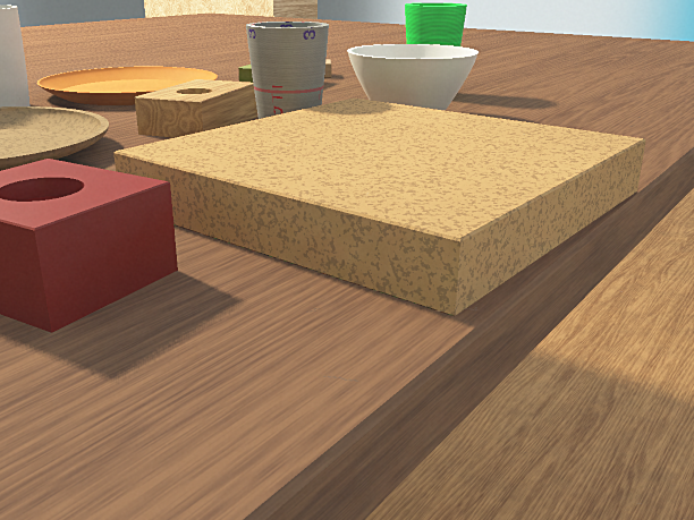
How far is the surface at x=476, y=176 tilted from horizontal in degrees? 0
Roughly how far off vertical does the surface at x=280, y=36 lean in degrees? 5
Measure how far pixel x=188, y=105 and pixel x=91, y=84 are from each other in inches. 8.8
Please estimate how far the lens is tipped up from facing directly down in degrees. 68
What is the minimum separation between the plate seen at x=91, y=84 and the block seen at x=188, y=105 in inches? 1.3
